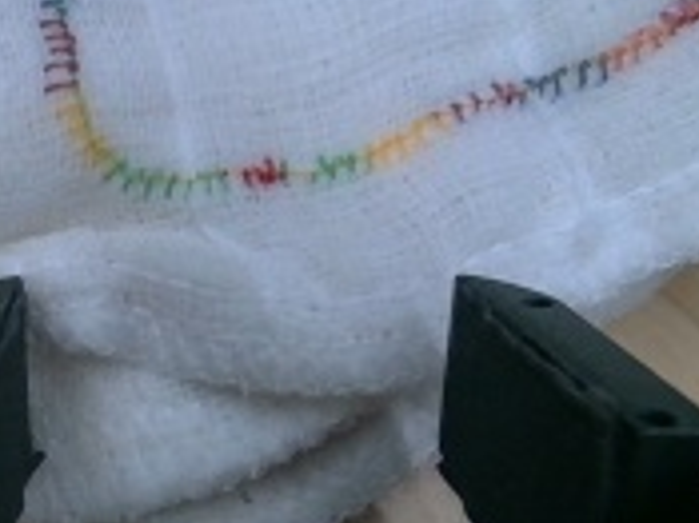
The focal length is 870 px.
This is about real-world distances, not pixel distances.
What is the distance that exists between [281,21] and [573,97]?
4.0 cm

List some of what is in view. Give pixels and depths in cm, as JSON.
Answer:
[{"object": "stitching", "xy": [257, 169], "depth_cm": 10.8}, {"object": "cloth", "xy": [357, 41], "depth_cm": 11.6}]

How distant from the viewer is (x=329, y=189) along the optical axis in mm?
110

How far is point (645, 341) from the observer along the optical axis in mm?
145

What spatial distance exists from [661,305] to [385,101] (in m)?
0.061

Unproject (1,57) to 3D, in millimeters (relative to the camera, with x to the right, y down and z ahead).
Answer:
(-40, -24, 96)

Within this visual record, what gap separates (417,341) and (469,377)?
0.016 meters

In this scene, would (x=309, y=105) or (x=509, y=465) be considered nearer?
(x=509, y=465)

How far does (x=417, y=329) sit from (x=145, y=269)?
1.30 inches

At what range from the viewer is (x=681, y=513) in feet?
0.239

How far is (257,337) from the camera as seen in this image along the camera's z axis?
0.101 m

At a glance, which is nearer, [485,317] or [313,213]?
[485,317]

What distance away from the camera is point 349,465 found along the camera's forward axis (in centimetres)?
11.3

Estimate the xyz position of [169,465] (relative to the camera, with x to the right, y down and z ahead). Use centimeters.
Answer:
(-2.1, 2.4, 10.0)

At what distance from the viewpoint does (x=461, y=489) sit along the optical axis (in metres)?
0.093

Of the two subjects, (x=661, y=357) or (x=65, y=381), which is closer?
(x=65, y=381)

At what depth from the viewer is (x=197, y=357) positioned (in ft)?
0.328

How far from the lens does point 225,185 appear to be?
0.106 metres
